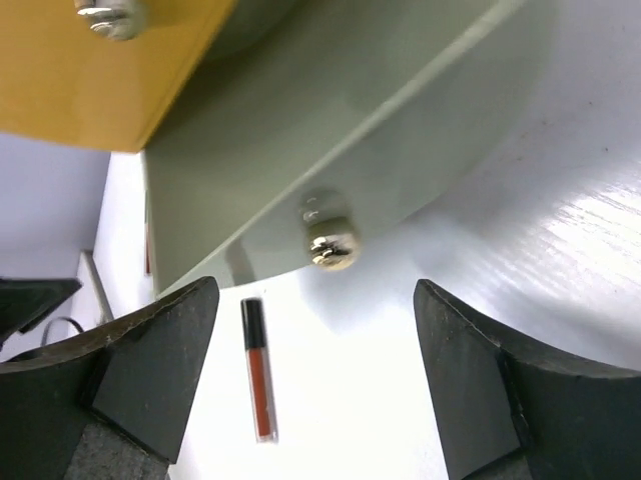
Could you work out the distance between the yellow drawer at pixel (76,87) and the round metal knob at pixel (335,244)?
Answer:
Around 14.3 centimetres.
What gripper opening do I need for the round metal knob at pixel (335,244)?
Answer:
Around 2.0 centimetres.
